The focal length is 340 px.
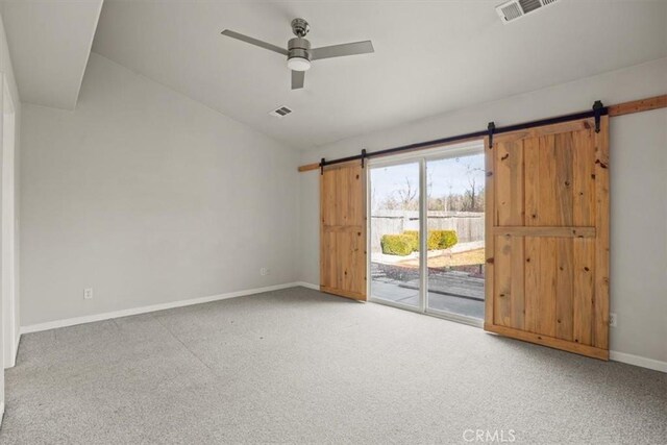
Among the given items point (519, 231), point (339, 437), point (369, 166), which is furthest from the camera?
point (369, 166)

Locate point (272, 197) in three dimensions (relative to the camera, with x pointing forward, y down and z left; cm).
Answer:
(594, -43, 106)

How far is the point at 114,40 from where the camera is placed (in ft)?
12.6

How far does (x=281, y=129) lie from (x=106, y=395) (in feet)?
13.6

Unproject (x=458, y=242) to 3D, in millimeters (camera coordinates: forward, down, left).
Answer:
(4203, 244, -1532)

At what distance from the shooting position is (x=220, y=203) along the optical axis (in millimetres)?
5305

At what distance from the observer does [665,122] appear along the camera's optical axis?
2750 mm

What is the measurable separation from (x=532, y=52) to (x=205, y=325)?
4313 millimetres

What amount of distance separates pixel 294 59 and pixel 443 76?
1622mm

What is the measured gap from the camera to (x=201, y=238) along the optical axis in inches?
201

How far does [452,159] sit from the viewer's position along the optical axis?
4.25m

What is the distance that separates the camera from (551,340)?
3301mm

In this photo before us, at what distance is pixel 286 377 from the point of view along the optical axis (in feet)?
8.88

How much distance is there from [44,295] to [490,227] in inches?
199

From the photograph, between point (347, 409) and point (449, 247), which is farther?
point (449, 247)

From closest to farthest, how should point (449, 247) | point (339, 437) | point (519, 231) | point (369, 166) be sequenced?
point (339, 437), point (519, 231), point (449, 247), point (369, 166)

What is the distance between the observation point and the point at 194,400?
2.36 metres

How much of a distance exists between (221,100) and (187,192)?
1.40m

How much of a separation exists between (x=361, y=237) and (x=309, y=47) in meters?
3.01

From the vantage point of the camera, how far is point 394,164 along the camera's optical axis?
4895 mm

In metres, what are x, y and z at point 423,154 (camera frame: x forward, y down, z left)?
(4.47, -0.89, -1.18)

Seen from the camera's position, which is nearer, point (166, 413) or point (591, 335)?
point (166, 413)

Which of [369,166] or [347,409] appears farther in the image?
[369,166]
